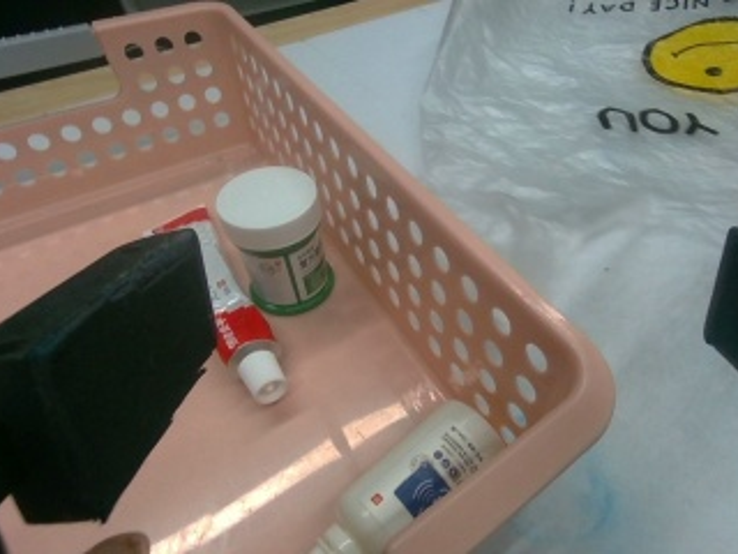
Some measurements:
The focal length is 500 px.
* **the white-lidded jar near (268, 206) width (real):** 31 mm
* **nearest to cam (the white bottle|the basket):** the white bottle
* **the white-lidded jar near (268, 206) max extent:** 63 mm
